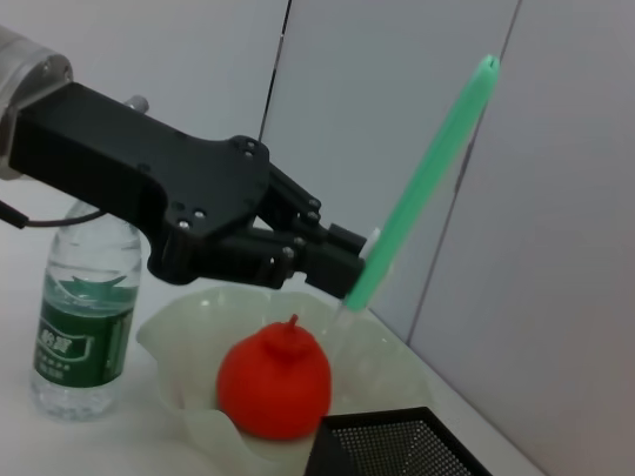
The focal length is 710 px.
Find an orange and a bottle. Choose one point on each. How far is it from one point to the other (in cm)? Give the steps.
Orange: pixel (275, 383), depth ≈ 50.2 cm
Bottle: pixel (85, 317), depth ≈ 45.7 cm
Gap in the image plane ≈ 13.0 cm
Depth gap = 50.2 − 45.7 = 4.5 cm
Distance = √(gap in the image plane² + depth gap²) = √(13.0² + 4.5²) = 13.8 cm
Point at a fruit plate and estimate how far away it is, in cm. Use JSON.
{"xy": [175, 341], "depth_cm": 54.1}
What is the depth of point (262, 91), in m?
0.972
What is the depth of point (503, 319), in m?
0.598
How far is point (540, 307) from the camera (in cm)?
56.5
